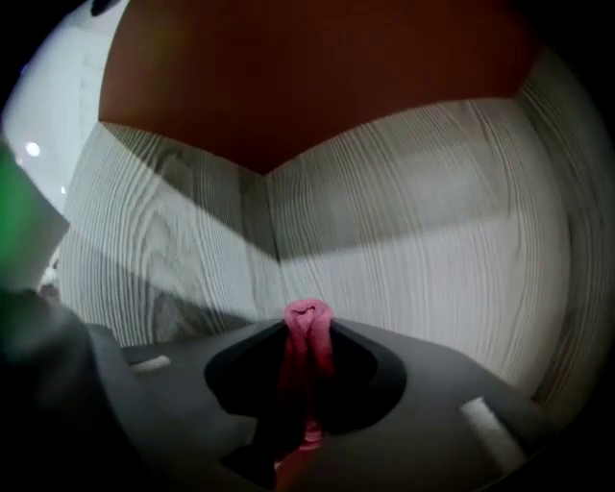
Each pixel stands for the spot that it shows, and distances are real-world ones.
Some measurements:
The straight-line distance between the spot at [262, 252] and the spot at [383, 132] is 12.7 cm.
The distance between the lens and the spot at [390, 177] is 8.1 cm.
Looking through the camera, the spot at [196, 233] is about 7.0 cm away.
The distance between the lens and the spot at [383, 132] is 7.9 cm.
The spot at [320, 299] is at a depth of 10.7 cm.
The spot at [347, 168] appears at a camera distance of 9.4 cm.
